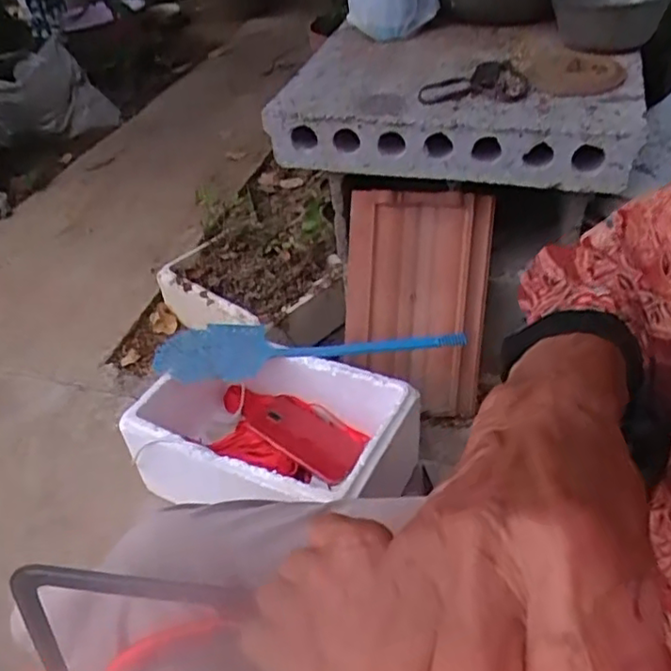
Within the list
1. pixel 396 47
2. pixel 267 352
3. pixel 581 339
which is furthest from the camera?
pixel 396 47

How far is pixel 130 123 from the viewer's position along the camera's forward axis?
80.21 inches

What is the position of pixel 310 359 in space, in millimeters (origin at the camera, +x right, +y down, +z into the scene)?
(-36, 33, 916)

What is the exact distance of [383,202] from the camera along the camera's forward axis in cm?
93.7

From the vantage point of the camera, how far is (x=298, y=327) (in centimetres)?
111.8

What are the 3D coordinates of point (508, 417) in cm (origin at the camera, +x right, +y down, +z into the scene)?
(6.5, 3.1, 24.3)

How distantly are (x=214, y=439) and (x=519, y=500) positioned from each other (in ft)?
2.765

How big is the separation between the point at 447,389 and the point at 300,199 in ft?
2.480

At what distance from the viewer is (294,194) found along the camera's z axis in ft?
5.224

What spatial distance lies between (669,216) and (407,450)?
63.5 cm

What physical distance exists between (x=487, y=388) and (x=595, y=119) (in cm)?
45.8

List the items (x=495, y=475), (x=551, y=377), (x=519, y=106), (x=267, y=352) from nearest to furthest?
(x=495, y=475) → (x=551, y=377) → (x=519, y=106) → (x=267, y=352)

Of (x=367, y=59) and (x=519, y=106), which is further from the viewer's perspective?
(x=367, y=59)

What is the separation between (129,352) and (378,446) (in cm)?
65.4

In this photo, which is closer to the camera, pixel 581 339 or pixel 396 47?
pixel 581 339

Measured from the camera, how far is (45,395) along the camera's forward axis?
1124mm

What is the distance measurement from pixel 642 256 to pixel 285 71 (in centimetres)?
208.1

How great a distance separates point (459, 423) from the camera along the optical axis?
1012 millimetres

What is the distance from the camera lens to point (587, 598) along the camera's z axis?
6.26 inches

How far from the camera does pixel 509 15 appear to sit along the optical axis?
3.317 feet

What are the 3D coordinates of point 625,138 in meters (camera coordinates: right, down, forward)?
(0.344, -0.233, 0.764)

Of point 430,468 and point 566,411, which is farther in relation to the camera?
point 430,468

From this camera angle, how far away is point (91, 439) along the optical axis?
3.325 ft
